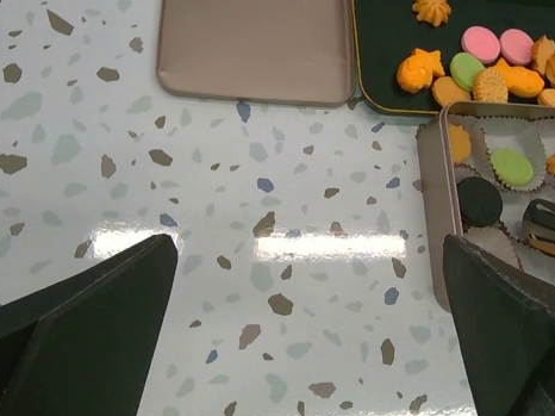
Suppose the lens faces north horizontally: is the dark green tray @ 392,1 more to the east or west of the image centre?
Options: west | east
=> east
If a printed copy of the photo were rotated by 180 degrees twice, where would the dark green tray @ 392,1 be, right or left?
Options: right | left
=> right
